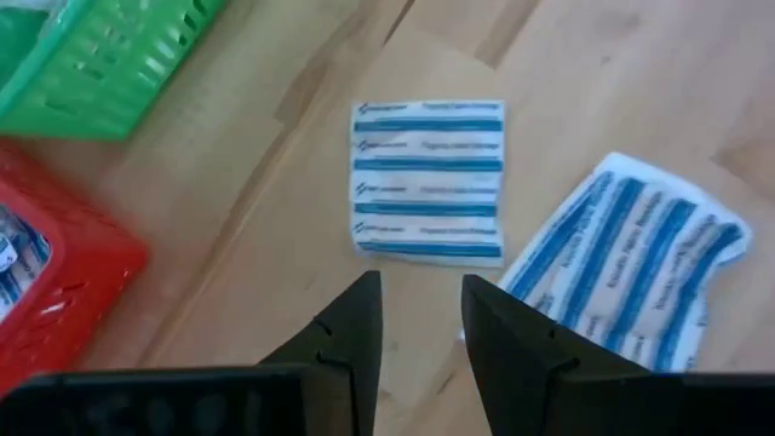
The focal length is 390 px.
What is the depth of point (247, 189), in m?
0.156
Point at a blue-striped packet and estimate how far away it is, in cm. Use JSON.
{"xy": [618, 264], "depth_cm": 14.2}
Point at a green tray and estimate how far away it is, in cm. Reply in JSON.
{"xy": [79, 92], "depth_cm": 12.7}
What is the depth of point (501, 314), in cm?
8.0
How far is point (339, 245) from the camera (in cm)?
15.2
